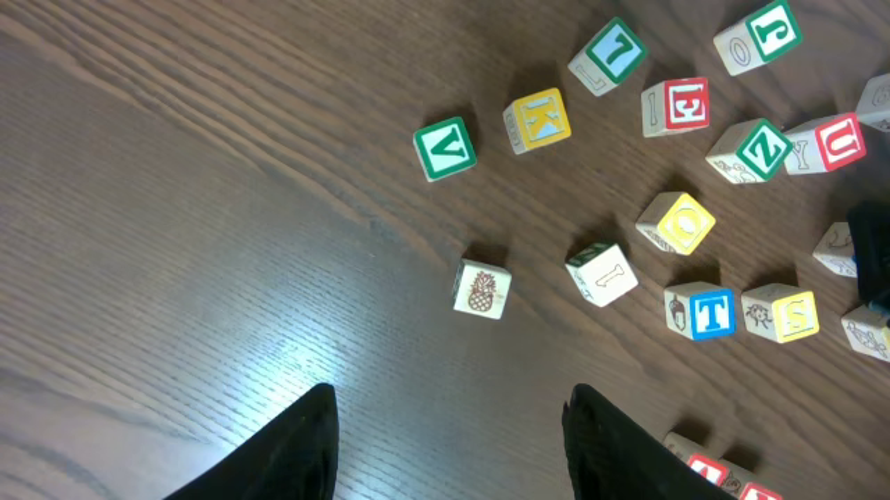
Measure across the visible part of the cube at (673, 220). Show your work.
True size ≈ 4.0 cm
Opposite edges: (651, 202), (700, 243)
Size in pixels = √((700 - 651)² + (243 - 202)²) = 64 px
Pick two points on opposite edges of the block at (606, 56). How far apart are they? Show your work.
True size ≈ 3.0 cm
Opposite edges: (591, 41), (627, 76)
Size in pixels = √((627 - 591)² + (76 - 41)²) = 50 px
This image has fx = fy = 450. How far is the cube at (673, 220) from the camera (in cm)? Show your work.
Depth = focal length × true size / size in pixels = 450 × 4.0 / 64 = 28.1 cm
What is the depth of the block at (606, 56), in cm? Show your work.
Depth = focal length × true size / size in pixels = 450 × 3.0 / 50 = 27.0 cm
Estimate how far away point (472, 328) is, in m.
0.31
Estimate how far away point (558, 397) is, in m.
0.32
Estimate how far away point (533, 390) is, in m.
0.32
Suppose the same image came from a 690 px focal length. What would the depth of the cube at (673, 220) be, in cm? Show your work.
Depth = focal length × true size / size in pixels = 690 × 4.0 / 64 = 43.1 cm
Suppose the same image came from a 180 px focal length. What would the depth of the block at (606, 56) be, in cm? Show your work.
Depth = focal length × true size / size in pixels = 180 × 3.0 / 50 = 10.8 cm
